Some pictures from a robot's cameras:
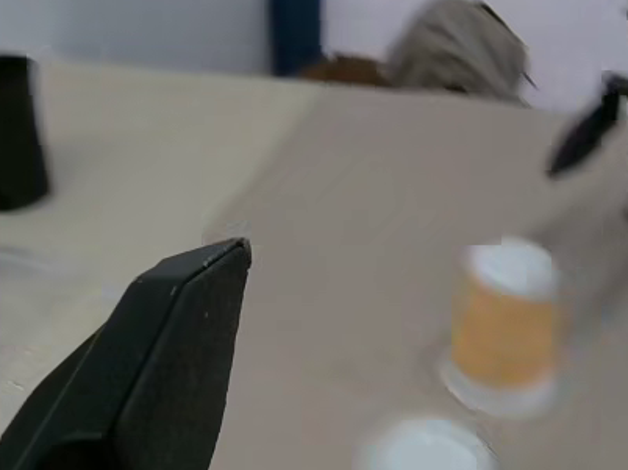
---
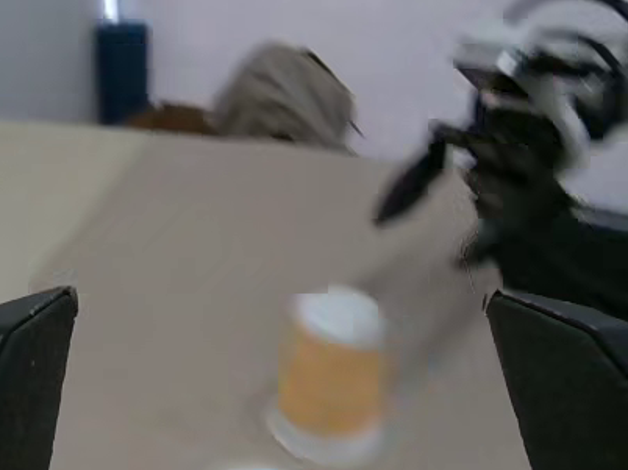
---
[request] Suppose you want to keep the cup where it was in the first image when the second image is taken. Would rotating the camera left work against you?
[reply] No.
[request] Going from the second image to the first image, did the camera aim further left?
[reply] Yes.
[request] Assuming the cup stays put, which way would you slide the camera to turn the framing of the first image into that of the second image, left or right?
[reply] Right.
